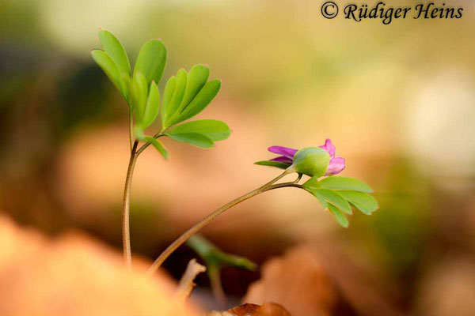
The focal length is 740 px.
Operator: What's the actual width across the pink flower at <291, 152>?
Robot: 0.7cm
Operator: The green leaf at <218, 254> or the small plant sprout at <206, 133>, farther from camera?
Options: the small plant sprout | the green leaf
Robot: the green leaf
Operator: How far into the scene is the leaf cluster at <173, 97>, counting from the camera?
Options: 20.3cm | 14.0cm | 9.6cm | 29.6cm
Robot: 14.0cm
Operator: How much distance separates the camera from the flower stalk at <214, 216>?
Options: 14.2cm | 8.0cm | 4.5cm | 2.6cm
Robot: 14.2cm
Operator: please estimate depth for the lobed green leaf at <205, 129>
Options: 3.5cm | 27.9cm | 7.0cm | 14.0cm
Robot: 14.0cm
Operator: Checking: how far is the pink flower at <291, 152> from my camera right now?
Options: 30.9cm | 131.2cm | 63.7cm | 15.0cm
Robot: 15.0cm
